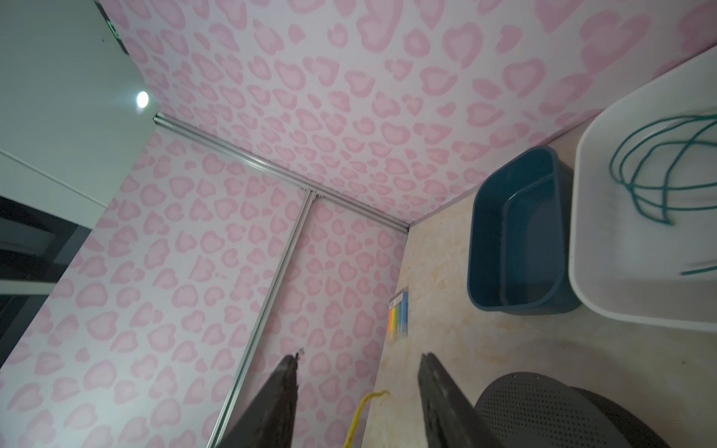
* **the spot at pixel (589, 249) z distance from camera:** 29.1 centimeters
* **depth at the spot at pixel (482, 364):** 43.0 centimeters
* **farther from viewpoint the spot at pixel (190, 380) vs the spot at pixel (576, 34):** the spot at pixel (190, 380)
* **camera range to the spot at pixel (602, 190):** 31.3 centimeters
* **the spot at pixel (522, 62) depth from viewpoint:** 38.3 centimeters
